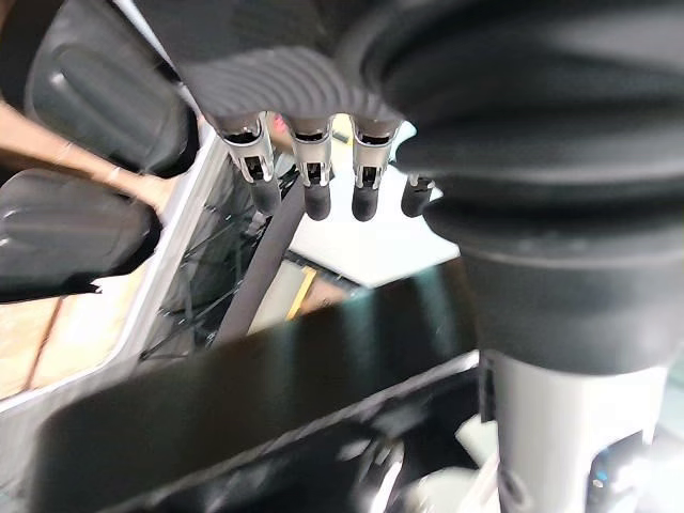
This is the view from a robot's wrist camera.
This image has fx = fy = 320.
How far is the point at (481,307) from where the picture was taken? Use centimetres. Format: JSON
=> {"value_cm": 6.9}
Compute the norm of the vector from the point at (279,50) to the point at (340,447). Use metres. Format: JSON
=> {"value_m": 0.158}
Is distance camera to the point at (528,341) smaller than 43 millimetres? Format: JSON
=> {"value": false}
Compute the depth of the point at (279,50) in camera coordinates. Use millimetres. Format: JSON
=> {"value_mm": 64}
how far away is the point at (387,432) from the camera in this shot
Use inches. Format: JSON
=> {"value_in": 6.4}
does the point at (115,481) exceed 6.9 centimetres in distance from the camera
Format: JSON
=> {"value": true}
